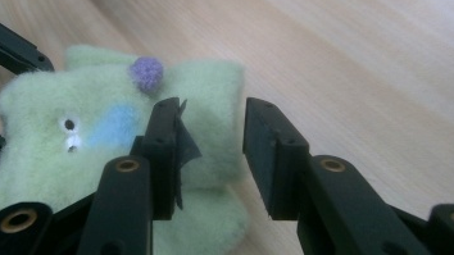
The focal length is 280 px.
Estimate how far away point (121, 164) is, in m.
0.07
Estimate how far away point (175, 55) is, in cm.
17.7
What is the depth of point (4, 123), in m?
0.11
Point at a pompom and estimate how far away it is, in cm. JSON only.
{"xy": [145, 73], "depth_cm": 9.5}
